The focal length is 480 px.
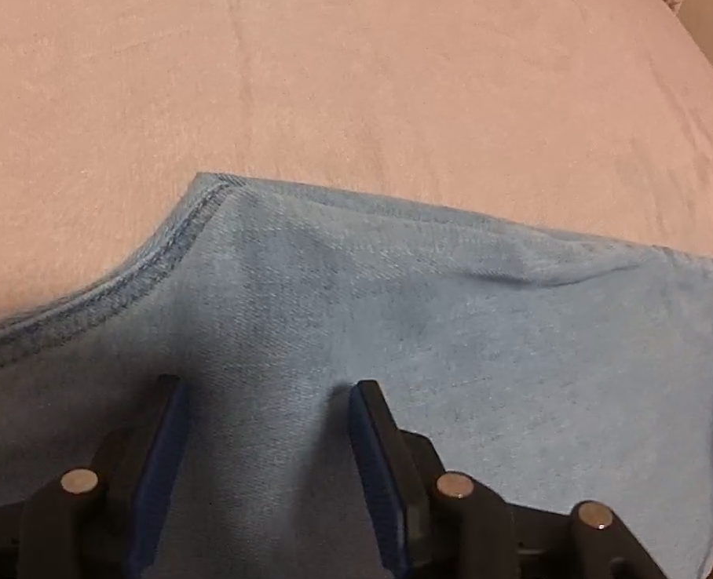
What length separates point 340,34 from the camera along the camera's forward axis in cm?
17.5

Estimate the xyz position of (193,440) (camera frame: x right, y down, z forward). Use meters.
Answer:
(-0.035, 0.034, 0.100)

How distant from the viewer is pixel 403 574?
0.068 meters

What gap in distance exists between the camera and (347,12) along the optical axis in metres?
0.183

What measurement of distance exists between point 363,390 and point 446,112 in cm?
12.1

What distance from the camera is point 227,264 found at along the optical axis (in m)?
0.115

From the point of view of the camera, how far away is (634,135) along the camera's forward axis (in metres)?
0.270

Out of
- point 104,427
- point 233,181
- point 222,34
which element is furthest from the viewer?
point 222,34

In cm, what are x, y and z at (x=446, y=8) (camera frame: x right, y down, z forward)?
(5.4, -14.8, 22.4)

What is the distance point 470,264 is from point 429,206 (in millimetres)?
22

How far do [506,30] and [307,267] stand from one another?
8.34 inches

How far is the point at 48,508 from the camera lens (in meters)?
0.060

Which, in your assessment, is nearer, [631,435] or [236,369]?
[236,369]

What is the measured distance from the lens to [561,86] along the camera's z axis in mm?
244

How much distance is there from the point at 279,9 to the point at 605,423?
199 mm

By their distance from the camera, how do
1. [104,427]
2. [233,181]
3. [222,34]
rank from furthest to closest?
1. [222,34]
2. [233,181]
3. [104,427]

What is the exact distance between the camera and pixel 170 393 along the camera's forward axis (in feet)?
0.312

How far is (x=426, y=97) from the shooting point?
7.11 inches

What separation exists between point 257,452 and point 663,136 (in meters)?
0.358

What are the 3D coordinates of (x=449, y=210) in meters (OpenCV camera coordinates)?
(0.030, -0.024, 0.148)

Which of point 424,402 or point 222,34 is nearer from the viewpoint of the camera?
point 424,402

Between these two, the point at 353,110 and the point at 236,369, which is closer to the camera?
the point at 236,369
